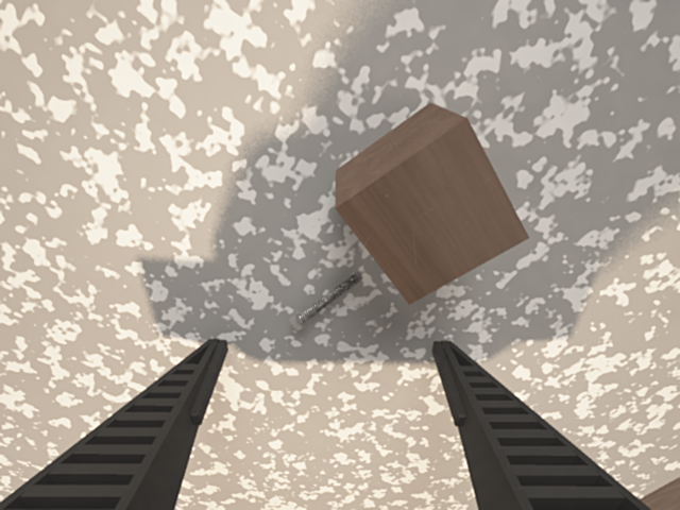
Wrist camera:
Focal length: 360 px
Prompt: Find the distance between point (92,319) and the camera. Answer in cm.
Response: I'd estimate 11.5 centimeters.

Prompt: Estimate depth: the bolt @ (325,301). Answer in cm.
Response: The camera is 10.7 centimeters from the bolt @ (325,301).

Prompt: From the camera, how far is point (125,117), in cm?
Response: It's about 8.6 centimeters away.

Prompt: What is the distance between the camera and the cube @ (427,202), in cm?
Response: About 6.8 centimeters.

Prompt: Could you work out the distance between the bolt @ (325,301) and the cube @ (427,202), in cm?
Response: Just about 5.1 centimeters.

Prompt: the depth at point (380,496), in cm?
Response: Approximately 16.3 centimeters.

Prompt: Point (125,117) from point (662,506), distance, in cm?
Response: Roughly 231.4 centimeters in a straight line.

